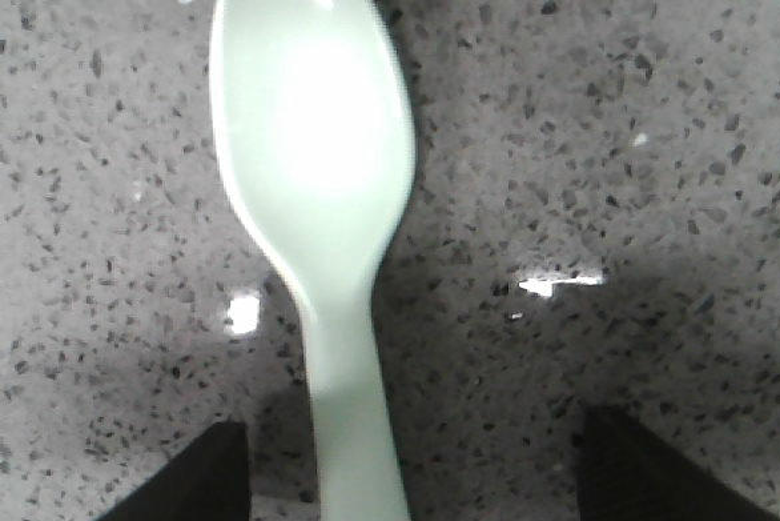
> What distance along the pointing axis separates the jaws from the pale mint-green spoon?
0.3 inches
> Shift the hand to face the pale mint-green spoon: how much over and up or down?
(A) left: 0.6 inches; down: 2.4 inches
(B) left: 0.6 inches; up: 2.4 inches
B
